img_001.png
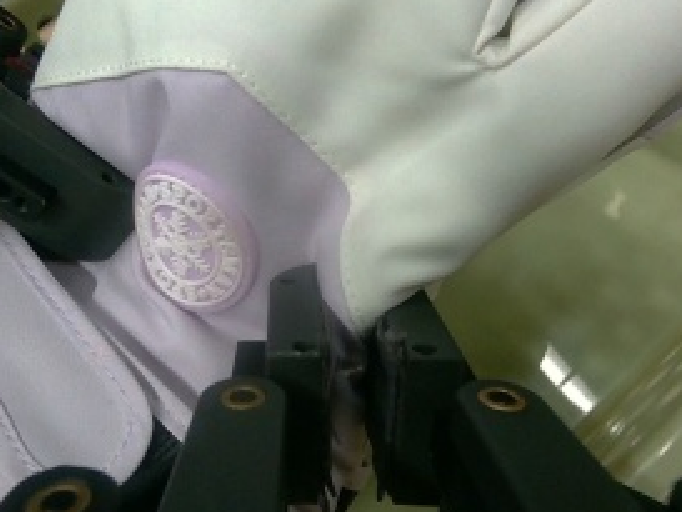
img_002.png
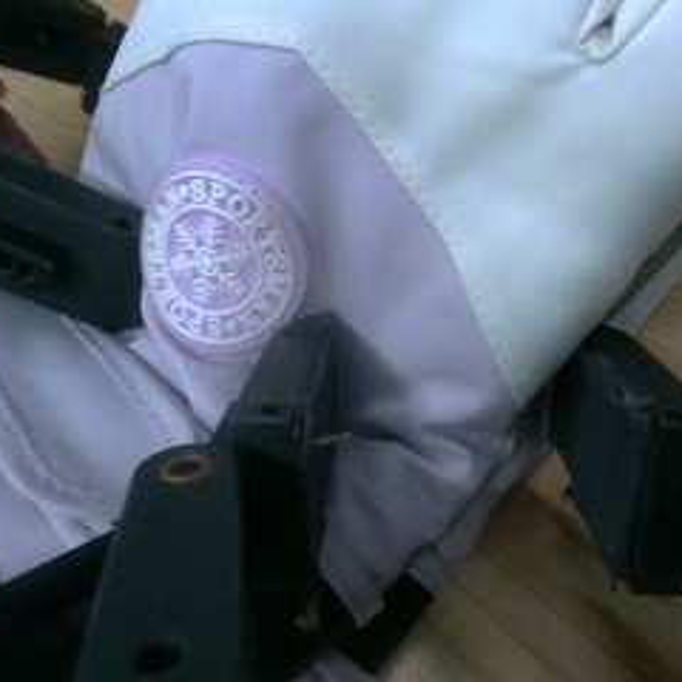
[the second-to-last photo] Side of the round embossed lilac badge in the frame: left.
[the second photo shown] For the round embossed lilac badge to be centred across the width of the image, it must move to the right.
